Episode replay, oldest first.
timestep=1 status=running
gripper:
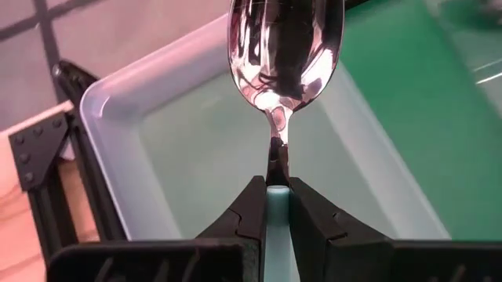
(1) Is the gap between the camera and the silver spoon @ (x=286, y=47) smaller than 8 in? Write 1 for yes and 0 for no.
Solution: 1
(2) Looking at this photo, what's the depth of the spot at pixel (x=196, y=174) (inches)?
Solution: about 9.3 in
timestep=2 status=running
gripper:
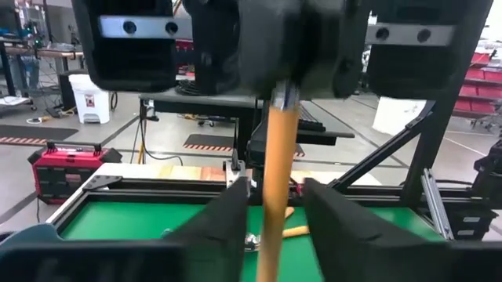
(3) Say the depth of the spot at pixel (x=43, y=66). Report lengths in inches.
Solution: about 161.0 in
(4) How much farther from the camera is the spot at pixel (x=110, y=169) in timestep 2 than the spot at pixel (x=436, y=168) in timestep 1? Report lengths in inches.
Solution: 15.9 in
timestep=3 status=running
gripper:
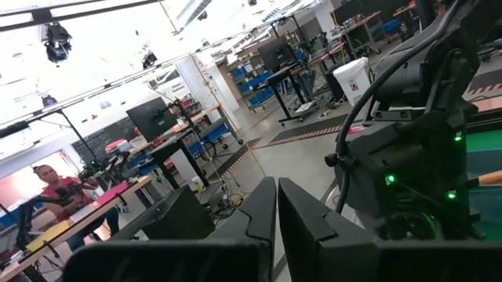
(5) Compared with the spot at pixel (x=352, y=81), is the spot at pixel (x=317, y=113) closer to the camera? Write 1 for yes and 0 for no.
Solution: 0
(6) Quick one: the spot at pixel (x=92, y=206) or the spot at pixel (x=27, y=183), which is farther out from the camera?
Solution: the spot at pixel (x=27, y=183)
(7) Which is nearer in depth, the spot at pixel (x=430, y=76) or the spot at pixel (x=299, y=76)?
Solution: the spot at pixel (x=430, y=76)
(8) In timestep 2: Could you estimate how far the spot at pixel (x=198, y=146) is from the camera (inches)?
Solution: about 120.4 in
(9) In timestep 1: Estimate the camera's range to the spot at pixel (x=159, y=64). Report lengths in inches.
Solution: about 8.0 in
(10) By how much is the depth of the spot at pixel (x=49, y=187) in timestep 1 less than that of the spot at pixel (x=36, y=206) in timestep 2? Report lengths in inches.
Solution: 61.6 in
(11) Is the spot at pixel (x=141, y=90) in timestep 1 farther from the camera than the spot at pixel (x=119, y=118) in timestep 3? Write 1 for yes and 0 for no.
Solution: 0
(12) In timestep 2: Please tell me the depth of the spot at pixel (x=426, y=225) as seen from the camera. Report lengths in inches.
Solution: about 21.6 in
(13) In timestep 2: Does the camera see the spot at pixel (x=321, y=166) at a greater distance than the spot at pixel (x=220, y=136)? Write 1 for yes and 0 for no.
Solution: 0
